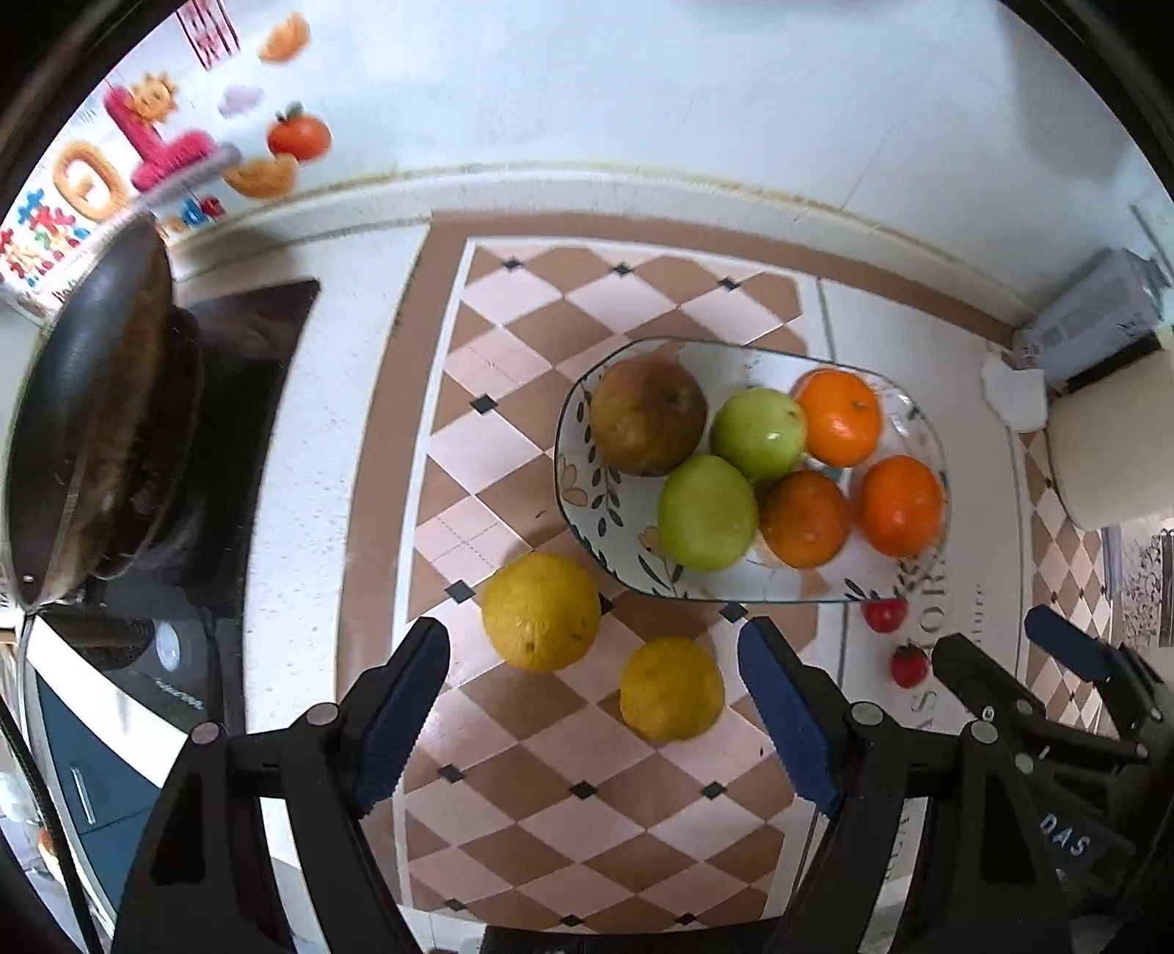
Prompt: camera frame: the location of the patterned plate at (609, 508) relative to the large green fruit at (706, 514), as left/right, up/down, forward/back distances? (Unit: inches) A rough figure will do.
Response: left: 2, up: 0, forward: 2

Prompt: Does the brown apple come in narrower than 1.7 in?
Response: Nope

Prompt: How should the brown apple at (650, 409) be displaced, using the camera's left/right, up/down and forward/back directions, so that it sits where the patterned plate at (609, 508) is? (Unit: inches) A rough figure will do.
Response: left: 1, down: 2, forward: 2

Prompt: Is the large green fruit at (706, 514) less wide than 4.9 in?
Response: Yep

